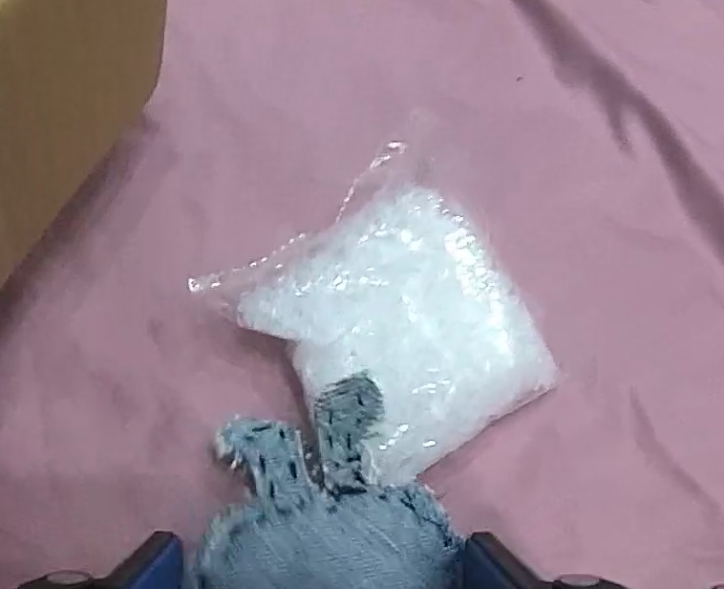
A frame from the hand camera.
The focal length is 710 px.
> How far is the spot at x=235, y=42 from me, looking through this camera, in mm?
I'd estimate 224 millimetres.
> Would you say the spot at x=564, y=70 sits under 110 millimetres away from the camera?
no
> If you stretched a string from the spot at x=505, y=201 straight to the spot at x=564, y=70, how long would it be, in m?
That's roughly 0.078 metres.
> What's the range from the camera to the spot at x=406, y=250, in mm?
It's 171 millimetres away.
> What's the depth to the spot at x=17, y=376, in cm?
I'd estimate 15.7 centimetres.
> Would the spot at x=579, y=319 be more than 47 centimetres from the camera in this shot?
no
